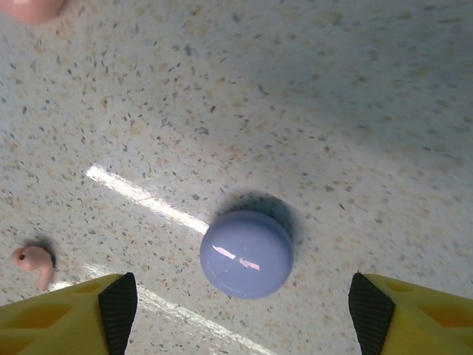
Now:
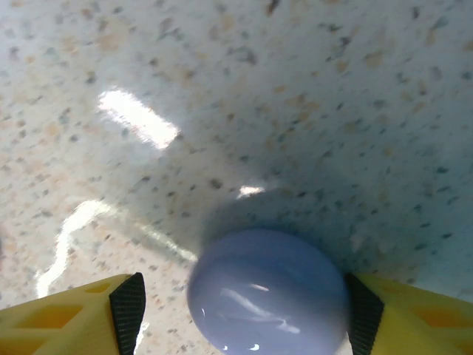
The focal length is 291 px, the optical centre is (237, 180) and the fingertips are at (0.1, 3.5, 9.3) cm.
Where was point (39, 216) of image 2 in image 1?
[87, 235]
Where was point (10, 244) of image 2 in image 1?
[63, 260]
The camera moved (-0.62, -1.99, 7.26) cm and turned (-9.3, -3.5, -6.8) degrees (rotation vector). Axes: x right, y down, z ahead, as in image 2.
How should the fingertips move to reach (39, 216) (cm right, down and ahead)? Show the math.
In image 1: (87, 235)
Lens distortion: small
Without the rotation = (87, 235) rotated by (9.3, 3.5, 6.8) degrees = (108, 170)
Shift in x = 108 - 39 = 69 px
Pixels from centre = 108 - 237 = -129 px
Depth = (focal length * move right - pixels from centre * move ahead) / shift = (291 * (-0.62) - (-129) * 7.26) / 69 = (-180.42 - (-936.54)) / 69 = 756.12 / 69 = 11.0 cm
Right of the camera = (x - centre x) * depth / focal length = (39 - 237) * 11.0 / 291 = -7.5 cm
Down from the camera = (y - centre y) * depth / focal length = (216 - 180) * 11.0 / 291 = 1.4 cm
From the fingertips = (right, down, depth) - fingertips = (-7.5, 1.4, 11.0) - (0.1, 3.5, 9.3) = (-7.6, -2.1, 1.7) cm
Would the fingertips close on that exact spot? no
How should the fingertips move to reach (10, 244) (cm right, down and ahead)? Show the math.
In image 1: (63, 260)
Lens distortion: small
Without the rotation = (63, 260) rotated by (9.3, 3.5, 6.8) degrees = (85, 191)
Shift in x = 85 - 10 = 75 px
Pixels from centre = 85 - 237 = -152 px
Depth = (focal length * move right - pixels from centre * move ahead) / shift = (291 * (-0.62) - (-152) * 7.26) / 75 = (-180.42 - (-1103.52)) / 75 = 923.1 / 75 = 12.3 cm
Right of the camera = (x - centre x) * depth / focal length = (10 - 237) * 12.3 / 291 = -9.6 cm
Down from the camera = (y - centre y) * depth / focal length = (244 - 180) * 12.3 / 291 = 2.7 cm
From the fingertips = (right, down, depth) - fingertips = (-9.6, 2.7, 12.3) - (0.1, 3.5, 9.3) = (-9.7, -0.8, 3.0) cm
Would the fingertips close on that exact spot? no
